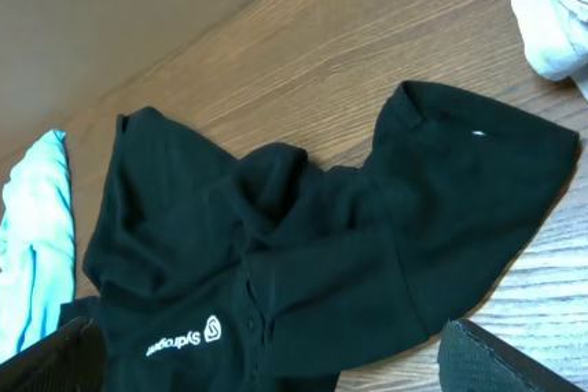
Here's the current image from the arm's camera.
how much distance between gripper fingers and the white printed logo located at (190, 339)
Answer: 34.2 cm from the fingertips.
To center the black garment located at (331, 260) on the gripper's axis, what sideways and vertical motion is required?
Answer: The gripper should go 4.0 cm right and 10.4 cm down.
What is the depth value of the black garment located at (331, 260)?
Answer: I'd estimate 30.1 cm.
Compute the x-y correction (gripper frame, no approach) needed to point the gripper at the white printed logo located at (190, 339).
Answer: It's 7.6 cm left and 23.3 cm down.
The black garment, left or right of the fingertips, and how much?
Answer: 4.0 cm right, approximately.
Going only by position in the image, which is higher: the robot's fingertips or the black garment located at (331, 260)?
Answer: In the image, the black garment located at (331, 260) appears higher than the robot's fingertips.
